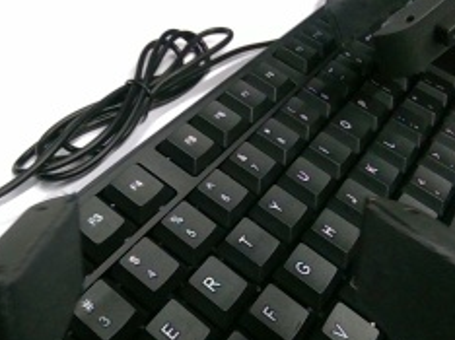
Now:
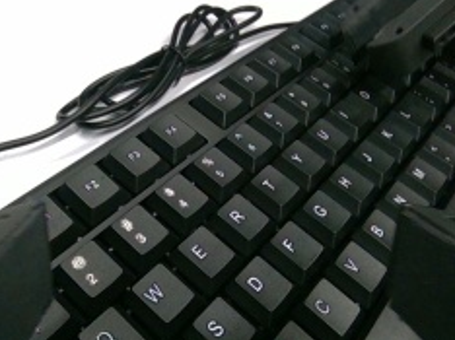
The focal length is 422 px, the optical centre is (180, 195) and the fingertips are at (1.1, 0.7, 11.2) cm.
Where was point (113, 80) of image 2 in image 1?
[76, 121]
